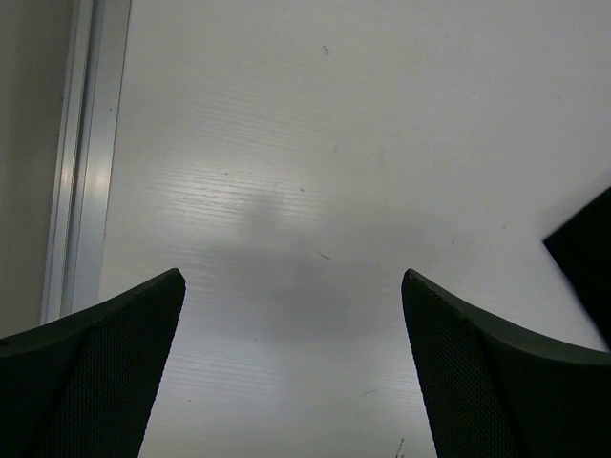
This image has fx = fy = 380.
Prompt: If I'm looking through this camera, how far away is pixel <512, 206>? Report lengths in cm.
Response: about 33.1 centimeters

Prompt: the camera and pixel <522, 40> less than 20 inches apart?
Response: yes

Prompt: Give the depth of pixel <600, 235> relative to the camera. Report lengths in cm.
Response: about 33.4 centimeters

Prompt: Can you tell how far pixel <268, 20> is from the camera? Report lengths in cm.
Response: about 29.8 centimeters

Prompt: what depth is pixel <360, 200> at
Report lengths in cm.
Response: about 31.5 centimeters

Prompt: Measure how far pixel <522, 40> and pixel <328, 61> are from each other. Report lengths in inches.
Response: about 6.9 inches

